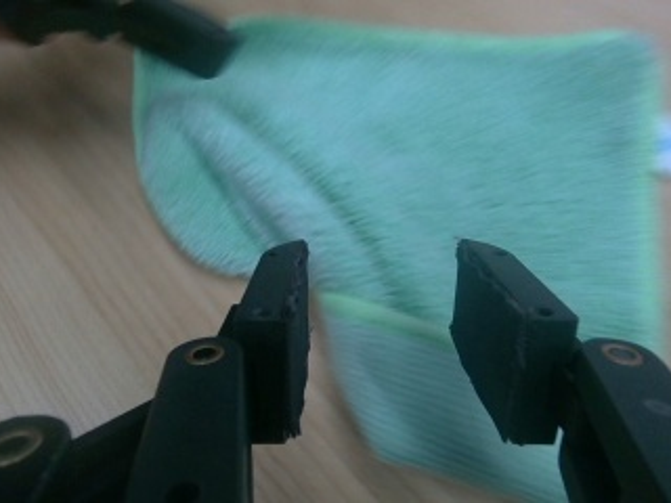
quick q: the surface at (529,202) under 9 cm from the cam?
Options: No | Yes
No

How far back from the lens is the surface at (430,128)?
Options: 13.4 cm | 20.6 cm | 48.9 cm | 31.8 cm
20.6 cm

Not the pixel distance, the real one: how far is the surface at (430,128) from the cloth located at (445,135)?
0.7 cm.

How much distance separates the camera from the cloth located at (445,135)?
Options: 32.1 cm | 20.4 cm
20.4 cm

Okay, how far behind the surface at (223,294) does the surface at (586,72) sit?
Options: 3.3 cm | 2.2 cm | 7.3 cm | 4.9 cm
3.3 cm

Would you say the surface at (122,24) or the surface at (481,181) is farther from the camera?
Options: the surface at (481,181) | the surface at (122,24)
the surface at (481,181)

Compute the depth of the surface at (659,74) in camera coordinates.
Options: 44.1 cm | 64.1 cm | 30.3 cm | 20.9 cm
20.9 cm

